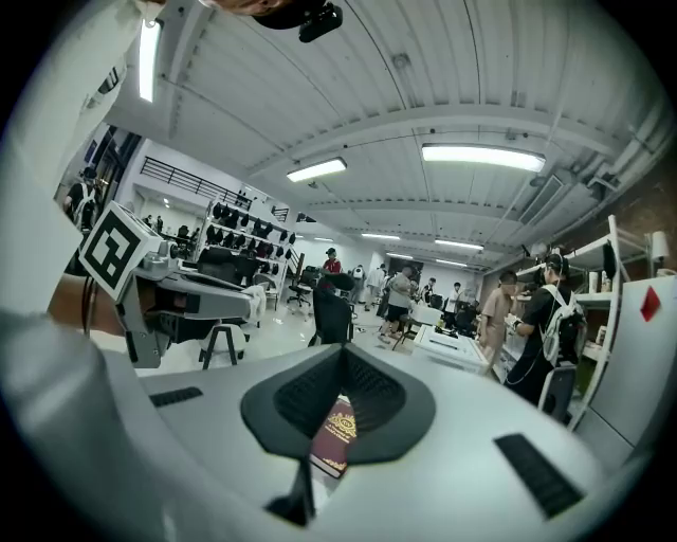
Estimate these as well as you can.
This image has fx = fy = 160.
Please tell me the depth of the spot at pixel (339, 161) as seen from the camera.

Approx. 1.81 m.

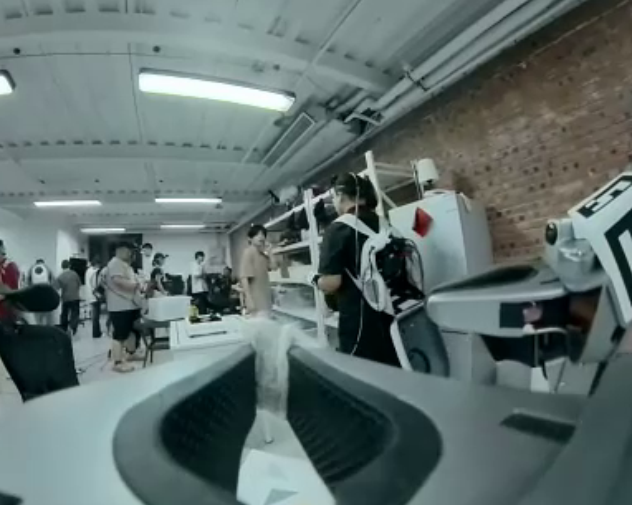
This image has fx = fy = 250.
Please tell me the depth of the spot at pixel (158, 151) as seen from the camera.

Approx. 2.61 m.

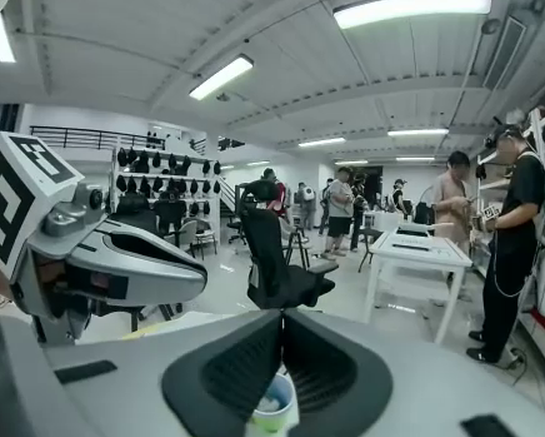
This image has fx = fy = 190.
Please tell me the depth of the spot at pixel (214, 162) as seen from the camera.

Approx. 3.76 m.

